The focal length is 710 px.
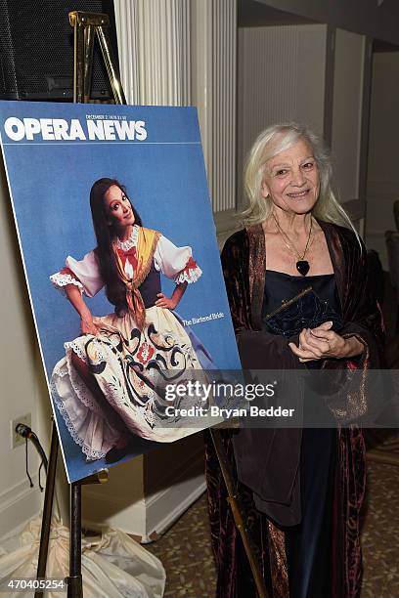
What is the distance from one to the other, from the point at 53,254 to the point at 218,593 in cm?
129

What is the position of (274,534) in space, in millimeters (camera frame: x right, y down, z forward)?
(220, 696, 2100)

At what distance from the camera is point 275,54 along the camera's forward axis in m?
4.60

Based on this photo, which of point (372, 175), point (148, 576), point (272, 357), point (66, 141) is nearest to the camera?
point (66, 141)

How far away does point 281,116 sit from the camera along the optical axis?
468 centimetres

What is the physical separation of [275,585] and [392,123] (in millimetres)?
6489

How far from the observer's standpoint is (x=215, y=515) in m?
2.16

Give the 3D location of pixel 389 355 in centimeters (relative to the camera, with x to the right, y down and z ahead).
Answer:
(137, 41, 514)

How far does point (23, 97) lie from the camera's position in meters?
1.96

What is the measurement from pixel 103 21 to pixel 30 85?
1.06ft

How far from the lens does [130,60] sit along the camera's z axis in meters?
2.50

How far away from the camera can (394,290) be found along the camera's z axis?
700 cm

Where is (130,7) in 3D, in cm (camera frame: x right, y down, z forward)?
(-24, -100, 245)

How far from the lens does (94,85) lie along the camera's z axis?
6.38ft

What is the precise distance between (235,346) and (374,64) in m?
6.60

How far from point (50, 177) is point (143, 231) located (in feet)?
0.90

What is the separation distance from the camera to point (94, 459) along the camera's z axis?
1.57 metres

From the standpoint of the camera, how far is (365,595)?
2551 millimetres

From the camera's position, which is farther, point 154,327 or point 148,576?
point 148,576

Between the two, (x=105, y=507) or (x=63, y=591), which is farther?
(x=105, y=507)

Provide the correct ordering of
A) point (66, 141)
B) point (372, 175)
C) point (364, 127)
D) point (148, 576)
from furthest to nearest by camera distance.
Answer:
point (372, 175), point (364, 127), point (148, 576), point (66, 141)

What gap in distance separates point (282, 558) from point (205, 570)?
681 mm

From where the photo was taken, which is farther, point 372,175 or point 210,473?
point 372,175
